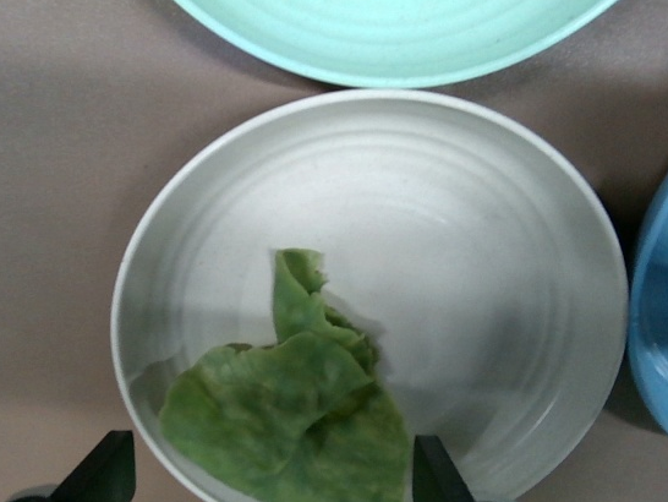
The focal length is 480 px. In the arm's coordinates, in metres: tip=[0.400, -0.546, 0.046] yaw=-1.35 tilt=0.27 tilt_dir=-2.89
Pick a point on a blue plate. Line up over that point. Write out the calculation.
Blue plate: pixel (661, 298)
Spot straight below the gripper: (278, 413)
Offset right in the image ≈ 0.155 m
Offset up in the image ≈ 0.039 m
Image right, in the arm's axes = (cos(yaw), sin(yaw)) = (cos(-1.35), sin(-1.35)) = (0.219, -0.976)
Image up, in the arm's axes = (-sin(yaw), cos(yaw)) = (0.976, 0.219)
Move = offset right · image right + offset up · image up = 0.155 · (0.219, -0.976) + 0.039 · (0.976, 0.219) = (0.072, -0.143) m
New position = tip + move = (0.400, -0.546) + (0.072, -0.143) = (0.472, -0.689) m
Length of the move = √(0.072² + (-0.143)²) = 0.160 m
Lined up before moving (within 0.02 m)? 0.160 ≥ 0.02, so no
